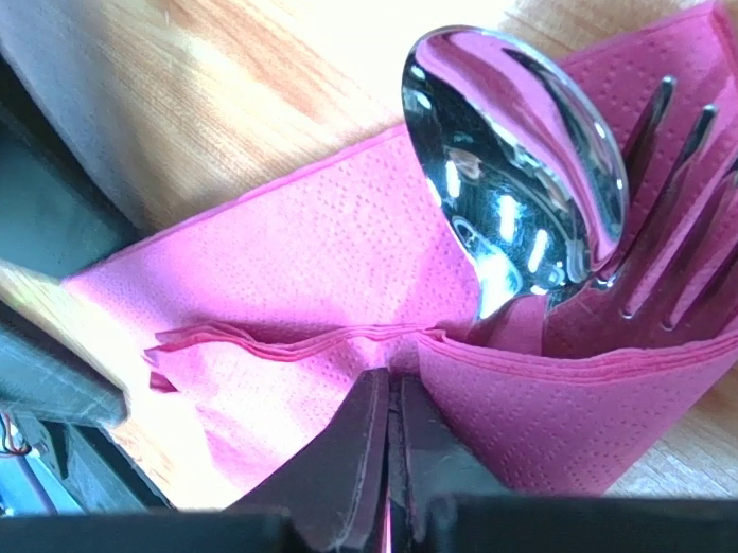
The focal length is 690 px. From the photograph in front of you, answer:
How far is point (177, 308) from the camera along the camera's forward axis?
7.22 inches

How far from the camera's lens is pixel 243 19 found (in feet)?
0.440

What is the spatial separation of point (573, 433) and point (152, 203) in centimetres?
14.0

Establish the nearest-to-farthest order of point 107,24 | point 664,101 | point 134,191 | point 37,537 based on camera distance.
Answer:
point 37,537 < point 664,101 < point 107,24 < point 134,191

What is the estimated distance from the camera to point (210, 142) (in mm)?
162

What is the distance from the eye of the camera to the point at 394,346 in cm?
13.6

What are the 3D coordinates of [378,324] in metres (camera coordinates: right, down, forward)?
(0.002, 0.010, 0.140)

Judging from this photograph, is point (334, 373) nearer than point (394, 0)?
No

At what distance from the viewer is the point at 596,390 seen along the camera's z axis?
0.311ft

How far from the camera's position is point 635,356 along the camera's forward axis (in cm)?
9.1

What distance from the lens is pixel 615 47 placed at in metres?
0.084

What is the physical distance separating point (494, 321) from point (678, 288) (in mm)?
31

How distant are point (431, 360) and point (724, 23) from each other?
0.069m

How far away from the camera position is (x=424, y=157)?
0.334ft

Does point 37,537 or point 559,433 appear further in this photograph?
point 559,433

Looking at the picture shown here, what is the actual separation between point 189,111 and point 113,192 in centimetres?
6.2

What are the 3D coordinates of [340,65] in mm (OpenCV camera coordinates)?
(-5, -37, 122)

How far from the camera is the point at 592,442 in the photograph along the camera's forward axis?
0.335 feet

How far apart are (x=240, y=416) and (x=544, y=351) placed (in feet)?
0.307

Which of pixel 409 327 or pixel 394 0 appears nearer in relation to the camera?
pixel 394 0

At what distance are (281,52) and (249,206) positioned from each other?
0.034 meters

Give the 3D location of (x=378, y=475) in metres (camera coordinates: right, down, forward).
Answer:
(0.001, 0.026, 0.089)

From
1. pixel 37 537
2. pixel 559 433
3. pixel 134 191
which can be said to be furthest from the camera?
pixel 134 191
